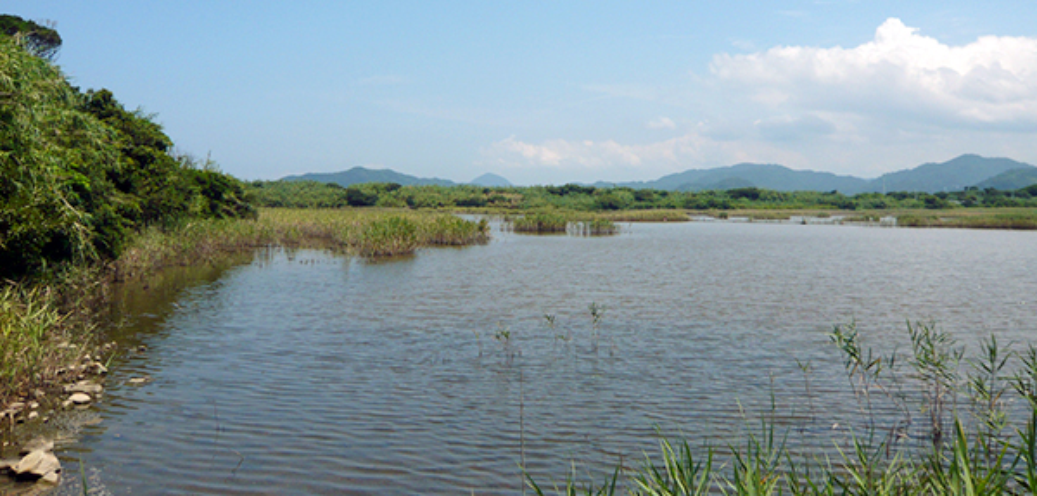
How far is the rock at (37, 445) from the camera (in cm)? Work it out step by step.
Edge pixels: (20, 449), (54, 444)
True span ~ 31.9 cm
Apparent span = sqrt((54 - 20)**2 + (449 - 444)**2) = 34 px
Focal length ~ 640 px
Depth = focal length * true span / apparent span = 640 * 31.9 / 34 = 600.5 cm
